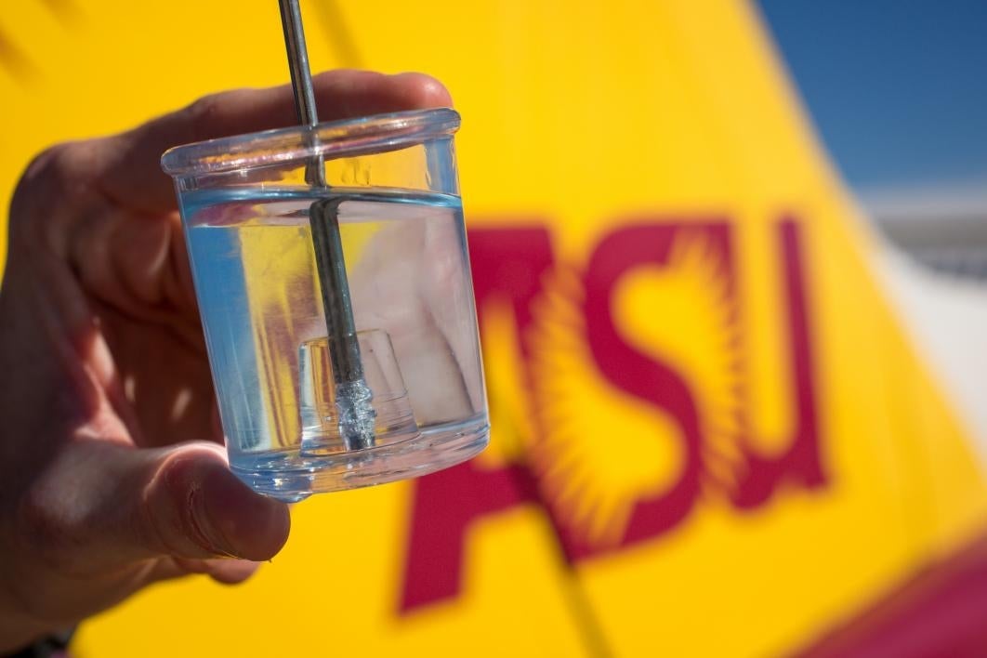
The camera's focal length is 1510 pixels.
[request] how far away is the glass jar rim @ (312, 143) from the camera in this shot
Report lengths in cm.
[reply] about 29.1 cm
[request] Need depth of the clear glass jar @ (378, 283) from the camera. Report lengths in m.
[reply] about 0.303 m
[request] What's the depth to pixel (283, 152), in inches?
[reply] about 11.5 in
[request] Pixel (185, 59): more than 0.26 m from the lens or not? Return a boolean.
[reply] true
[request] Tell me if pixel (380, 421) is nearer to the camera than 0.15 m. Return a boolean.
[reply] false
